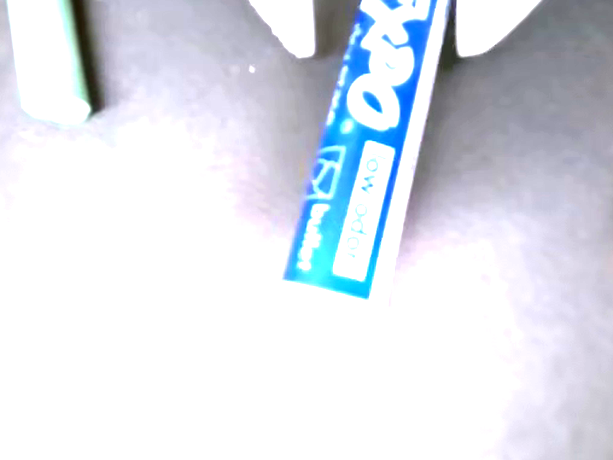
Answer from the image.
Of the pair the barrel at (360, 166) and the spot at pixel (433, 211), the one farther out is the spot at pixel (433, 211).
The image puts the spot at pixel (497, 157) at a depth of nine centimetres.
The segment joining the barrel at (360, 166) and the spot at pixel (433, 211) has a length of three centimetres.
